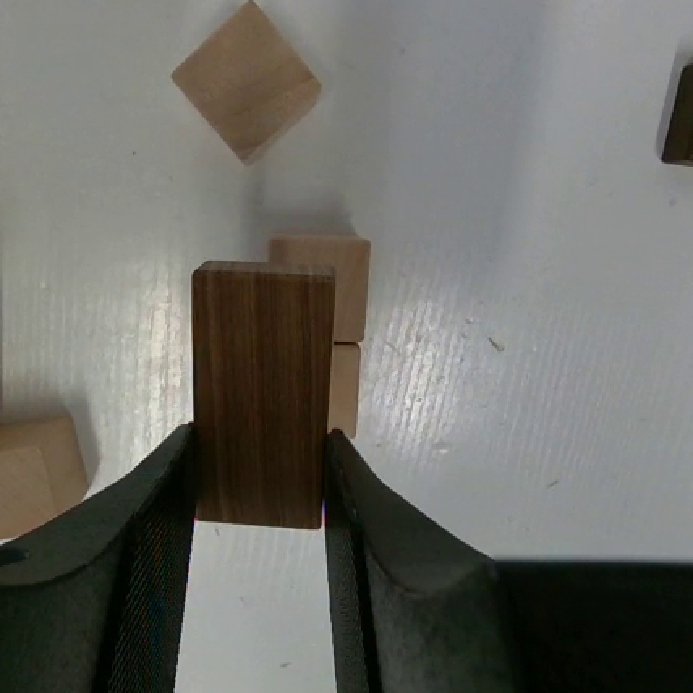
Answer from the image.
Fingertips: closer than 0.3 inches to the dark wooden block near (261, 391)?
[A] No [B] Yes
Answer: A
